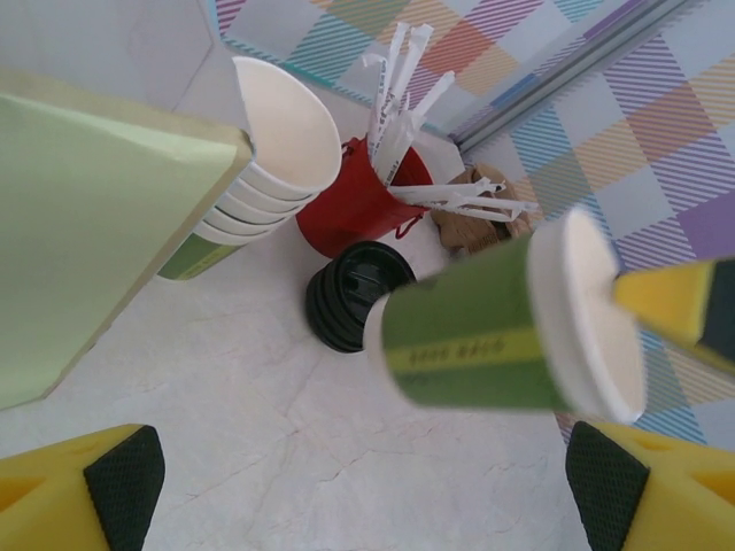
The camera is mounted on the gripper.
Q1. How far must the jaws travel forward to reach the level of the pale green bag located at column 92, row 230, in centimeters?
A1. 3

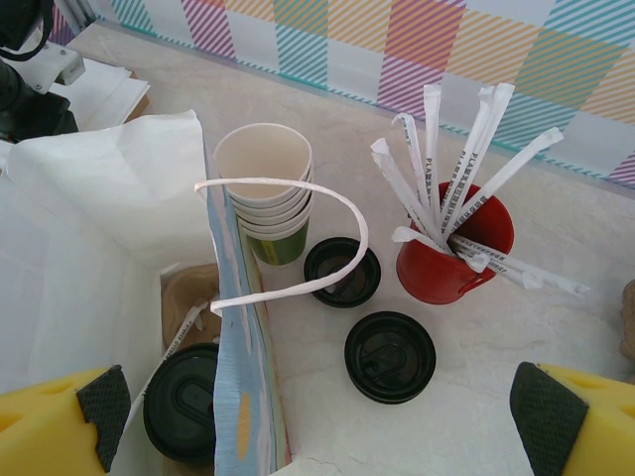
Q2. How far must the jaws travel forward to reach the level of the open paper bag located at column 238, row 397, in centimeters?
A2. 6

